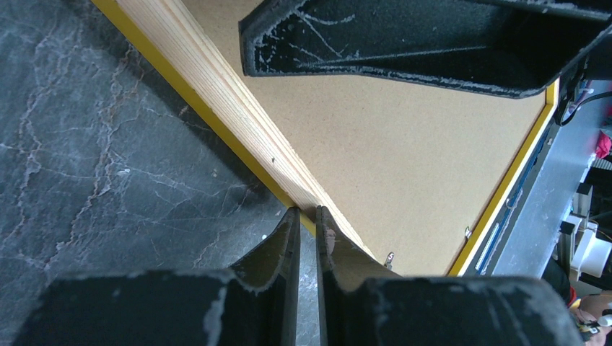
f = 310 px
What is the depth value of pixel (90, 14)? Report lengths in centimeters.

9 centimeters.

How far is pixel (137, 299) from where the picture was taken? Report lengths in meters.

0.03 meters.

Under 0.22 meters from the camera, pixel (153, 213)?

Yes.

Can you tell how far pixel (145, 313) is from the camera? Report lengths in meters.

0.03 meters.

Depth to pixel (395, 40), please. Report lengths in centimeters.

8 centimeters.

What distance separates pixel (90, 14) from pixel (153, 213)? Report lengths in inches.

3 inches.

